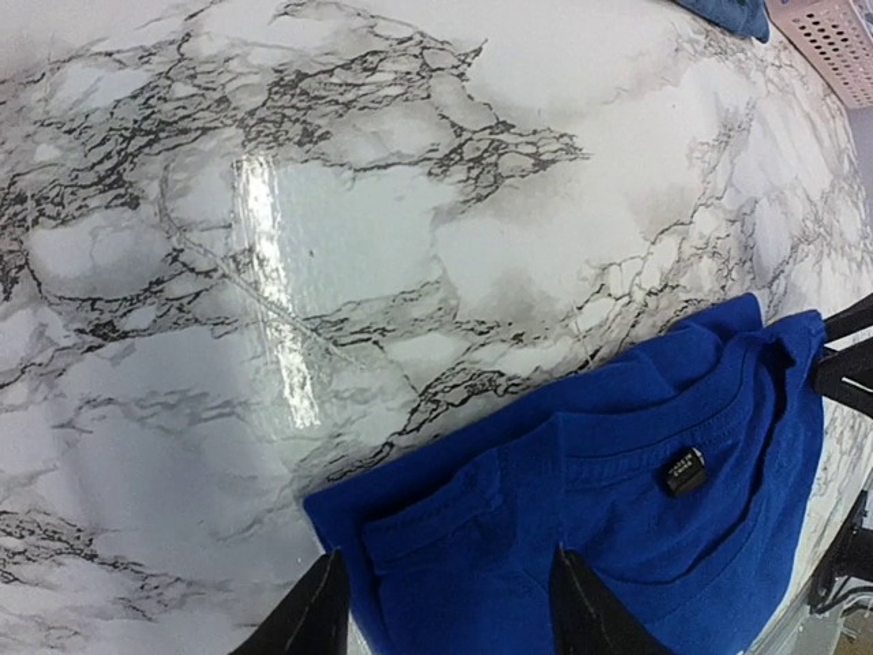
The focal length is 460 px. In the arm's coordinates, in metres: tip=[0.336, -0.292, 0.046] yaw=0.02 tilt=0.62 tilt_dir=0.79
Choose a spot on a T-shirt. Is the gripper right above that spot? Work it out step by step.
T-shirt: at (446, 532)
Where the gripper would land: (403, 531)
Error right in the picture ≈ 0.012 m
Error up in the picture ≈ -0.002 m
Picture right, in the arm's axes = (cos(yaw), sin(yaw)) = (cos(0.02), sin(0.02)) = (1.000, 0.020)
Picture up, in the arm's axes = (-sin(yaw), cos(yaw)) = (-0.020, 1.000)
Move = error right * picture right + error up * picture up = 0.012 * (1.000, 0.020) + (-0.002) * (-0.020, 1.000) = (0.012, -0.002) m
New position = tip + move = (0.336, -0.292) + (0.012, -0.002) = (0.348, -0.294) m
Distance to move = sqrt(0.012^2 + (-0.002)^2) = 0.012 m
Lined up (within 0.02 m)? 0.012 < 0.02, so yes
